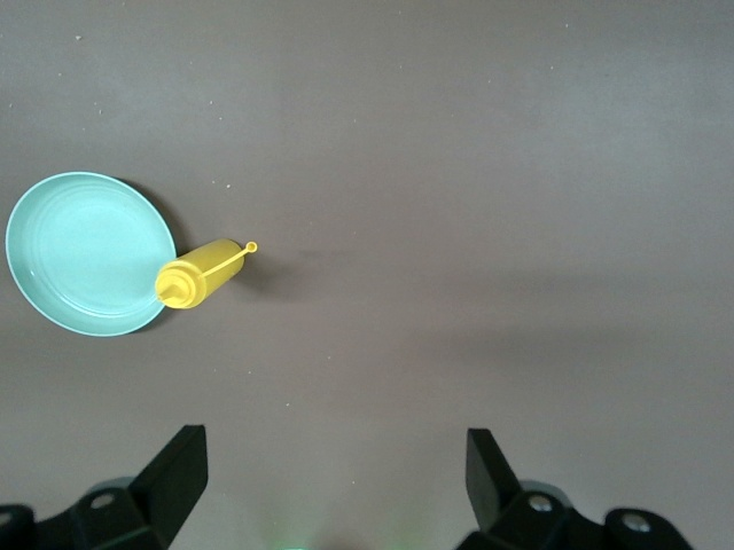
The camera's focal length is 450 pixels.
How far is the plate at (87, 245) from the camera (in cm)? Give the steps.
True size: about 19.7 cm
Edge pixels: (71, 330), (106, 177)
Size in pixels = sqrt((106 - 71)^2 + (330 - 177)^2) = 157 px
Depth = focal length * true size / size in pixels = 450 * 19.7 / 157 = 56.5 cm
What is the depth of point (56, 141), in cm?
51.5
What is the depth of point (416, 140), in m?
0.521
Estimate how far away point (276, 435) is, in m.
0.610
